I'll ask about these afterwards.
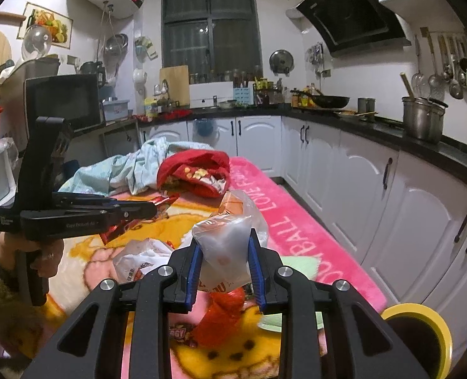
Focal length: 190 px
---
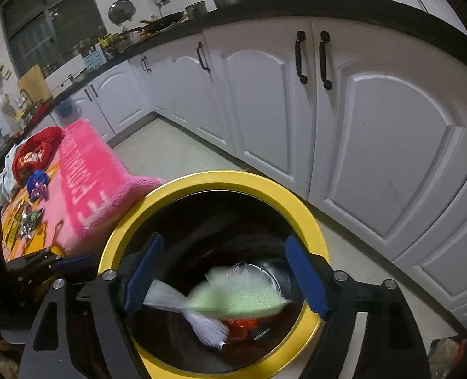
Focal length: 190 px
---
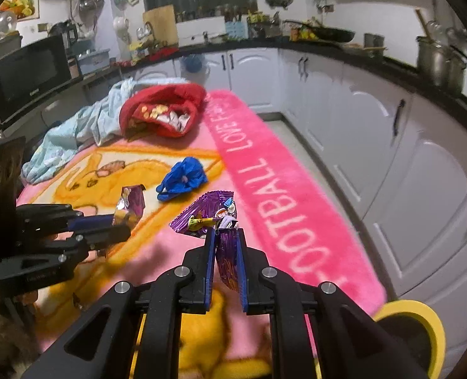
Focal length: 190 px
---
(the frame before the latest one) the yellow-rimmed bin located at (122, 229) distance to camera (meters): 0.235
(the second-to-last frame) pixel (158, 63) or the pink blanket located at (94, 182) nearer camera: pink blanket located at (94, 182)
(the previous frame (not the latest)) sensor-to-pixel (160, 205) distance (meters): 0.267
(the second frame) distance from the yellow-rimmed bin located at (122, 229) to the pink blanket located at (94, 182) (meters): 0.092
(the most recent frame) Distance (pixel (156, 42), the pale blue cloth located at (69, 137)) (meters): 1.561
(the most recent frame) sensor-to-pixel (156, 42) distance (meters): 1.337
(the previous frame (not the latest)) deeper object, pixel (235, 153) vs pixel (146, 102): pixel (146, 102)
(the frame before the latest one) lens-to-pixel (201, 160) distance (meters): 1.135
